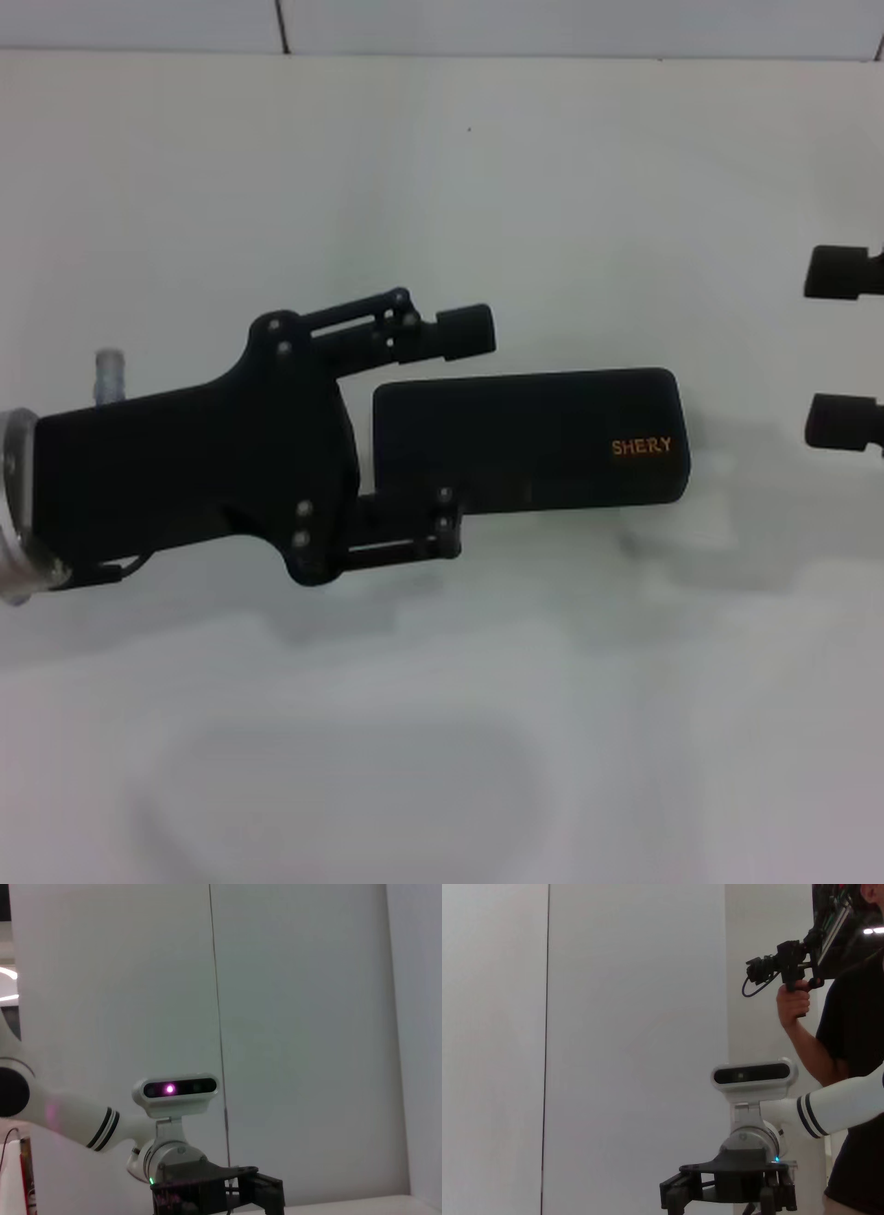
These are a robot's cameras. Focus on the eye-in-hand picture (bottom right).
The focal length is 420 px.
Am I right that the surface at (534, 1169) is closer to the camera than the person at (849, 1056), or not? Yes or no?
Yes
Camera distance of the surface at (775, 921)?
171.9 centimeters
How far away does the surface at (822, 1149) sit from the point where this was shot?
155.4 centimeters
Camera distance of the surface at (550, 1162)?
85.3 centimeters
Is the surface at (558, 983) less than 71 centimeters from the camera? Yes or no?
No
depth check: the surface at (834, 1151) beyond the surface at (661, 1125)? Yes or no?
Yes
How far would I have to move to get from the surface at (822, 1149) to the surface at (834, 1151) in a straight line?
4.0 centimeters
